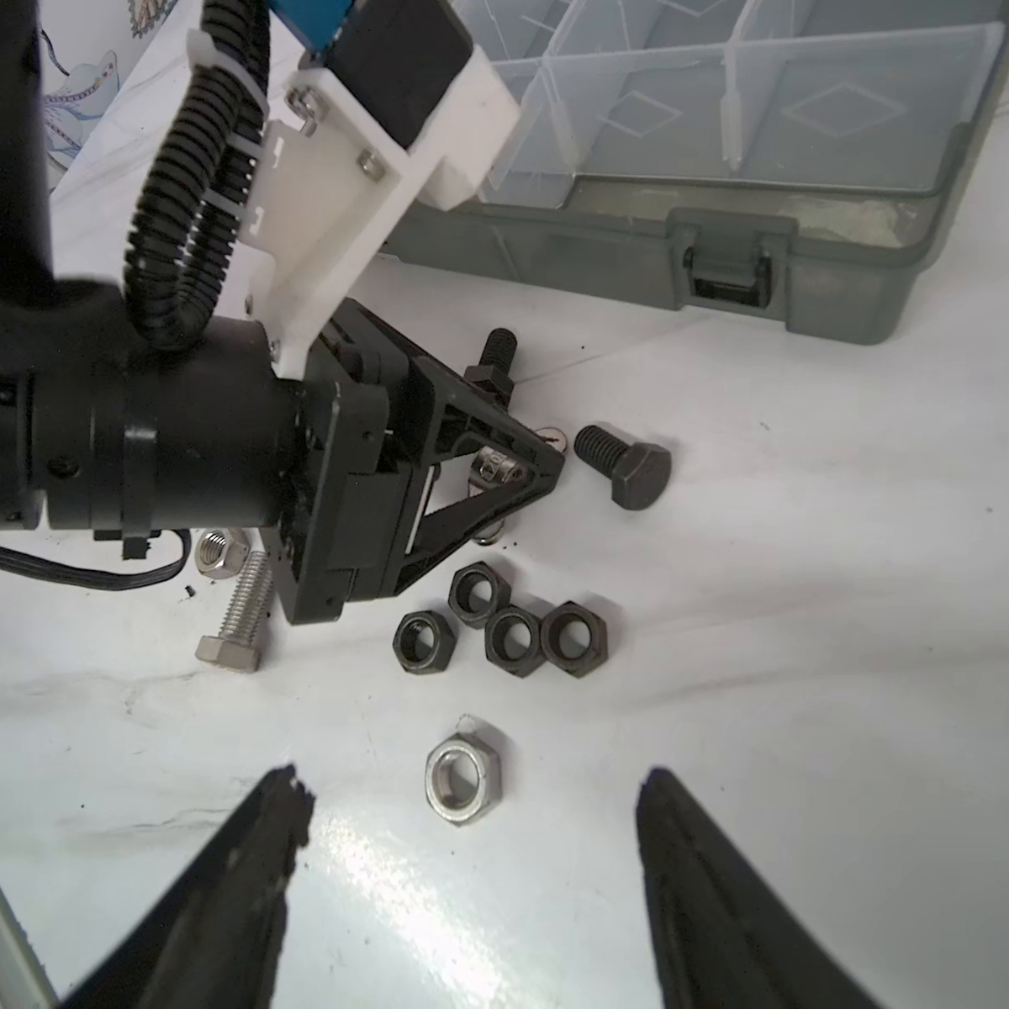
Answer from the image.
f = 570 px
Q1. If a cloth were dragged sideways across the view toward the right, which would be the final one it met, the silver nut at (462, 783) or the silver screw at (240, 612)?
A1. The silver nut

Q2. Shifting my gaze from the silver screw at (240, 612) to the silver nut at (462, 783) in this shot, do my eyes move right or left?
A2. Right

Q3. Which has less clearance from the photo's bottom edge, the silver nut at (462, 783) or the silver screw at (240, 612)?
A3. The silver nut

